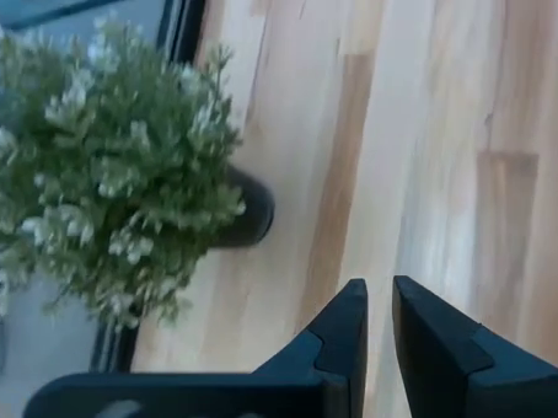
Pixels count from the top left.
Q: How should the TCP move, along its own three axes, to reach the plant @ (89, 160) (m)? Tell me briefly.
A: 0.129 m left, 0.021 m up and 0.089 m forward.
